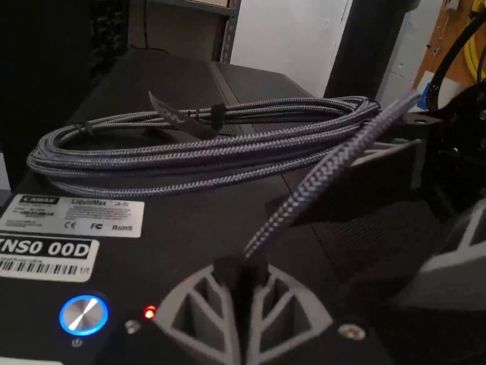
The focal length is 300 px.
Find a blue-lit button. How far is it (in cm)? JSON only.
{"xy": [85, 313], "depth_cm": 10.8}
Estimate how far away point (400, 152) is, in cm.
13.0
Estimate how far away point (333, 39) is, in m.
1.67
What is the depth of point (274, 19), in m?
1.56
